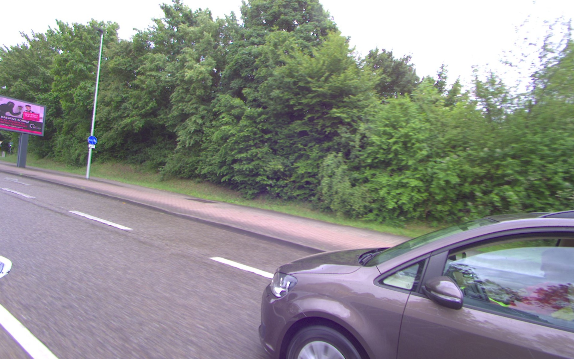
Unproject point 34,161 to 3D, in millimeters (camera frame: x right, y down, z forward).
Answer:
(-32540, -3230, 37807)

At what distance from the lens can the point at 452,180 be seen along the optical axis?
1174 centimetres

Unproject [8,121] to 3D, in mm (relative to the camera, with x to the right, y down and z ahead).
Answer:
(-24409, -5536, 25746)

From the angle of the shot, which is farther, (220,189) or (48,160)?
(48,160)

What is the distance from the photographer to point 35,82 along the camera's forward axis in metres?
32.9

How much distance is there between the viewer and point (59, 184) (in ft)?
53.4

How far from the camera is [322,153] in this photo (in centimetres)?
1732

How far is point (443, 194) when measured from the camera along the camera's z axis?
12288mm

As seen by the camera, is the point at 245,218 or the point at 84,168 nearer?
the point at 245,218

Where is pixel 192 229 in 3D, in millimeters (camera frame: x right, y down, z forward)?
(-2759, 1166, 8450)

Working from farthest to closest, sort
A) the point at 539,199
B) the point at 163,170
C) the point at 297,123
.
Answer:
the point at 163,170, the point at 297,123, the point at 539,199

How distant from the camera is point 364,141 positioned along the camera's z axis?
16.8m

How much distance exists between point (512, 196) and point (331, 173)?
7.51 metres

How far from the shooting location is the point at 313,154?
16219mm

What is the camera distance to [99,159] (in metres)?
30.8

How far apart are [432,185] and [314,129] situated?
6.62 meters

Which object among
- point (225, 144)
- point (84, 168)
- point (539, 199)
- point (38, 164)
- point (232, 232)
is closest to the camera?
point (232, 232)

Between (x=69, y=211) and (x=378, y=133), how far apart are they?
12668 mm

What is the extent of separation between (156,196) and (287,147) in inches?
306

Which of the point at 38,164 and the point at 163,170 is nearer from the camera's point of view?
the point at 163,170

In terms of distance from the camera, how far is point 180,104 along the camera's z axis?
833 inches

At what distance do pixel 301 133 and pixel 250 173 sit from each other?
3.74 meters

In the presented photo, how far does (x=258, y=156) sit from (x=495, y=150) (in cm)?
1119
